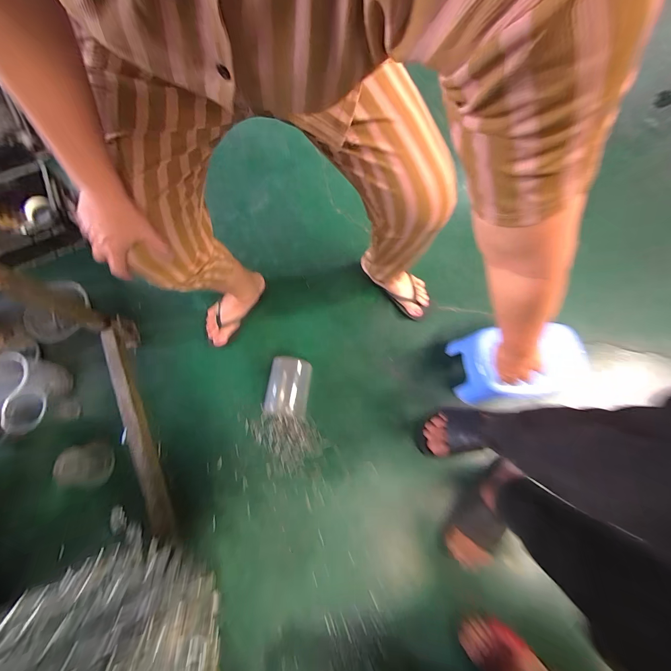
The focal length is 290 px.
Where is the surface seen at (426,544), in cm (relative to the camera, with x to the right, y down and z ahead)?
(20.8, 47.9, 67.5)

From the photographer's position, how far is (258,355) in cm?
81.2

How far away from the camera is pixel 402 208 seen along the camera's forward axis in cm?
45.4

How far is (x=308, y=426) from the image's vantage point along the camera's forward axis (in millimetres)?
751

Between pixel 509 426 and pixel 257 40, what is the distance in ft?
1.677

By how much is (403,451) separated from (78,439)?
0.851 metres

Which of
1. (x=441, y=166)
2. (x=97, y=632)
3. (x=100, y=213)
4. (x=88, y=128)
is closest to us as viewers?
(x=97, y=632)

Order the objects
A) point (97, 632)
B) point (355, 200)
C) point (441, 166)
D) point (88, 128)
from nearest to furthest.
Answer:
point (97, 632)
point (88, 128)
point (441, 166)
point (355, 200)

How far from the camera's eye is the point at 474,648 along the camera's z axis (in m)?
0.601

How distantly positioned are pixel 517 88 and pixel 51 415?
106.6cm

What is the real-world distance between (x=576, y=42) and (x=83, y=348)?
42.05 inches

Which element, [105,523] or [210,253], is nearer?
[210,253]

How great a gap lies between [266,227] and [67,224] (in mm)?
605

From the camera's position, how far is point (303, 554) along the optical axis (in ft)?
2.237

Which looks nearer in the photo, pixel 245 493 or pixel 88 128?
pixel 88 128

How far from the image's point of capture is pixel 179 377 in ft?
2.596

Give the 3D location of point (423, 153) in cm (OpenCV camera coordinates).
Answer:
(12.2, -25.3, 40.9)

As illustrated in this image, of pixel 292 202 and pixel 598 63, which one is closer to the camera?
pixel 598 63

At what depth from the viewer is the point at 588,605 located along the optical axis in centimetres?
34.9

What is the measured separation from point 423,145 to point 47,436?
1.051 m

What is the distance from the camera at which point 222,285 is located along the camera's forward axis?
2.083 feet

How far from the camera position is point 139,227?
397 millimetres

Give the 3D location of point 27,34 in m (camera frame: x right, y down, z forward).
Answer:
(-0.266, -0.260, 0.254)
